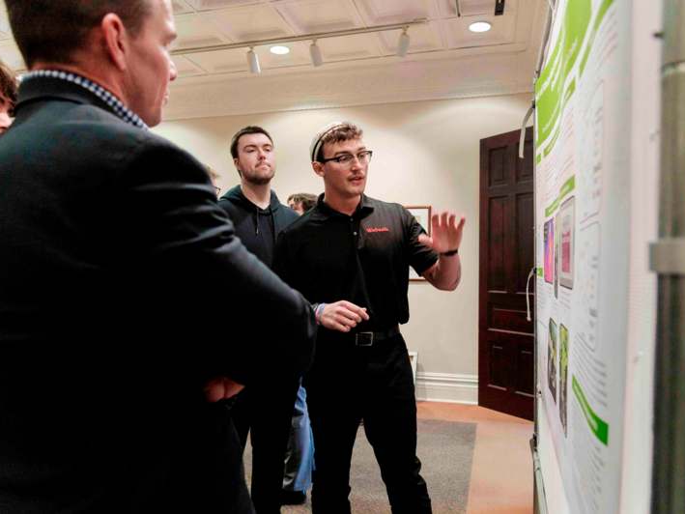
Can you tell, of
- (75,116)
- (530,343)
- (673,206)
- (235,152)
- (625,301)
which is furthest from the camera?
(530,343)

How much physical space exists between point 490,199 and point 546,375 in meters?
3.25

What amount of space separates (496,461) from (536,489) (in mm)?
1812

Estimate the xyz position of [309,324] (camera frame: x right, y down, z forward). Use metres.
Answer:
(-0.05, 0.11, 0.78)

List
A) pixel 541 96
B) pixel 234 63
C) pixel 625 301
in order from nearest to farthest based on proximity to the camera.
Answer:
pixel 625 301 → pixel 541 96 → pixel 234 63

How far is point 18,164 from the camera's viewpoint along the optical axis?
644mm

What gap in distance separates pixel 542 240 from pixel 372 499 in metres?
1.95

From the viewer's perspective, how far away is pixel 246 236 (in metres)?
2.31

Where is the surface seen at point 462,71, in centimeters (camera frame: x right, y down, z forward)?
(115, -178, 462)

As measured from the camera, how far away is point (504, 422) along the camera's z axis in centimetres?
398

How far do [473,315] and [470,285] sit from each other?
0.29 metres

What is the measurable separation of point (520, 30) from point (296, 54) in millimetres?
2071

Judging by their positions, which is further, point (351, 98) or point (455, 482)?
point (351, 98)

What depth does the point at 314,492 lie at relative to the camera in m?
1.91

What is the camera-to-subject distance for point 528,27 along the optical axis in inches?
158

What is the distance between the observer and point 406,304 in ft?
6.46

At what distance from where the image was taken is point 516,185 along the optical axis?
13.3 ft

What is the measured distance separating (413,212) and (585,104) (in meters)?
4.12

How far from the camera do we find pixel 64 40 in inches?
28.5

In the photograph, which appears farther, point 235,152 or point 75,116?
point 235,152

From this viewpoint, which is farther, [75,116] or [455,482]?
[455,482]

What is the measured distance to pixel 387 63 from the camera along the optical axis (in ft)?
15.8

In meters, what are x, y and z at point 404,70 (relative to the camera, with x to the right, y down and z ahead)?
(0.62, -1.86, 4.79)
